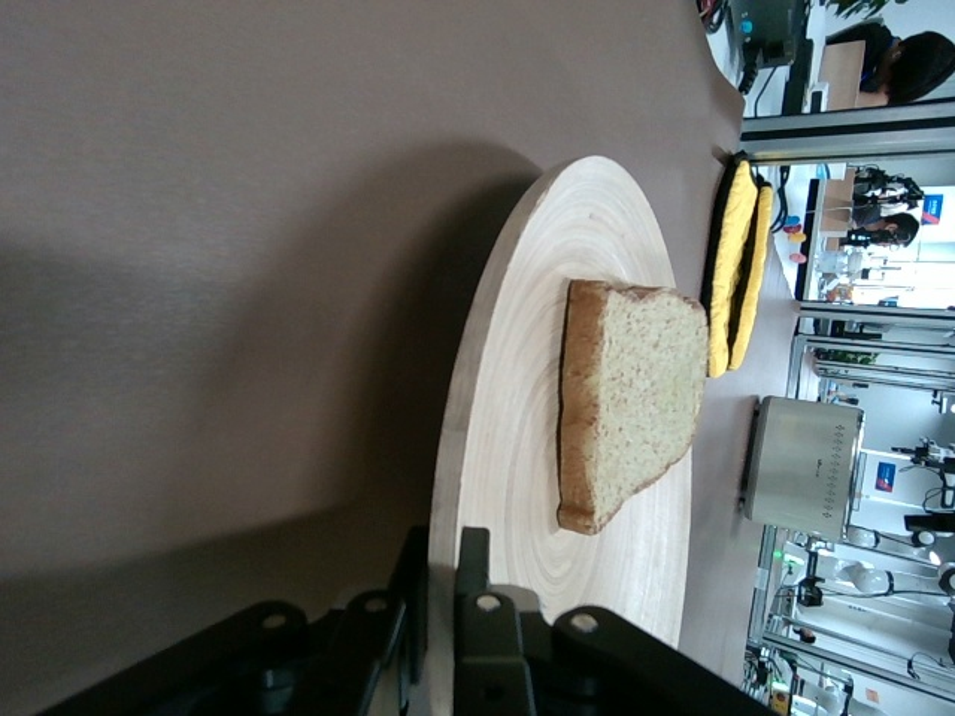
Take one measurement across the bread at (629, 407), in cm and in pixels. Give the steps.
Real size ≈ 10.9 cm
Edges: (623, 503), (638, 287)
Size in pixels = √((638 − 623)² + (503 − 287)²) = 217 px
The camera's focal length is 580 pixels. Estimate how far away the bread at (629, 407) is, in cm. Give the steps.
Depth = focal length × real size ÷ size in pixels = 580 × 10.9 ÷ 217 = 29.1 cm
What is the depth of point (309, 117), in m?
0.16
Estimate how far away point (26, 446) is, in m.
0.11
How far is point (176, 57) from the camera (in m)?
0.12
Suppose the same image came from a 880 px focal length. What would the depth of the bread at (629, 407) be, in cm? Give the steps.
Depth = focal length × real size ÷ size in pixels = 880 × 10.9 ÷ 217 = 44.2 cm
